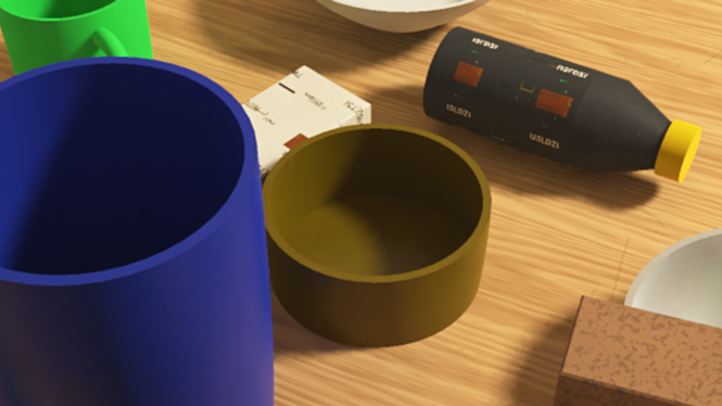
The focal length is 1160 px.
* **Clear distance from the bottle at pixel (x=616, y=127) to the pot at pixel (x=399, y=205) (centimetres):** 4.5 centimetres
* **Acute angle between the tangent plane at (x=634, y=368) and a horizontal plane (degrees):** 0 deg
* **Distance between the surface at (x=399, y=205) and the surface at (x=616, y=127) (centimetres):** 11.7 centimetres
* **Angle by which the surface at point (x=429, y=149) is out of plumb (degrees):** 0 deg
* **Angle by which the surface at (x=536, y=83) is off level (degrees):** 28 deg
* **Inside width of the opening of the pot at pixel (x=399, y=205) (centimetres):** 10.1 centimetres
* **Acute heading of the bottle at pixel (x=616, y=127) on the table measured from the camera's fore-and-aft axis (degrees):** 59 deg
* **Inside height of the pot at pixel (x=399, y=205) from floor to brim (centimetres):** 4.4 centimetres
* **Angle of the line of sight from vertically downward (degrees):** 46 deg
